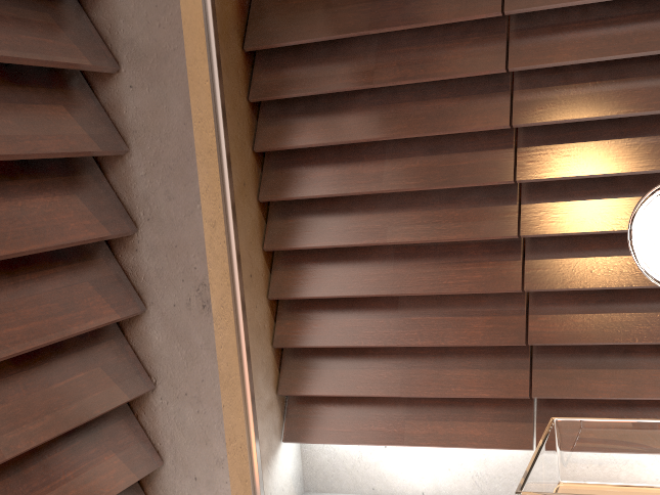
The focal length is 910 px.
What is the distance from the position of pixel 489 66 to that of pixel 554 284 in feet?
2.55

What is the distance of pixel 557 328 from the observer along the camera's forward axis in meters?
3.12

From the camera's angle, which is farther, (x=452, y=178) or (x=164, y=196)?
(x=452, y=178)

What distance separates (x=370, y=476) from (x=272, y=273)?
2.96 feet

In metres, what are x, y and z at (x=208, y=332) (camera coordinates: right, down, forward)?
(-0.28, 0.20, 2.12)

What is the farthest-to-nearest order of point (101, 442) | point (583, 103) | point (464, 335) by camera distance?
point (464, 335), point (583, 103), point (101, 442)

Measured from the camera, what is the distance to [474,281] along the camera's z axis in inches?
126

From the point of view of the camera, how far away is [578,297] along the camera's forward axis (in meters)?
3.14

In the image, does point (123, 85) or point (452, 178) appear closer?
point (123, 85)

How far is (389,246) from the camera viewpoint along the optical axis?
3384 millimetres

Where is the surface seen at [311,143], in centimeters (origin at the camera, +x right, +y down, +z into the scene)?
(-7, -38, 335)

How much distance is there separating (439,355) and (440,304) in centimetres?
19

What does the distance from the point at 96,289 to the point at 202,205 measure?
1.00 ft

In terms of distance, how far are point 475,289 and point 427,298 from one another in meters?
0.22

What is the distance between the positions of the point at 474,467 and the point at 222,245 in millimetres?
1735

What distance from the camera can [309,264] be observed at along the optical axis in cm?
348

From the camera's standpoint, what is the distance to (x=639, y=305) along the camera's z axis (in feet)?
10.0

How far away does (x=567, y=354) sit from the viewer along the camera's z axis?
317 cm

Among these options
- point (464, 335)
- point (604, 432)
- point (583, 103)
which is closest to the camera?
point (604, 432)

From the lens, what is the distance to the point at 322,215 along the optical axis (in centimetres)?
343

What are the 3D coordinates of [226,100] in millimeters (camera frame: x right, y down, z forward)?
(-372, -530, 3281)

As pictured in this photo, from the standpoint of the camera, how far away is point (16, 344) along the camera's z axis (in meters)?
1.77

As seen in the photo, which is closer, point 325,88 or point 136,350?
point 136,350
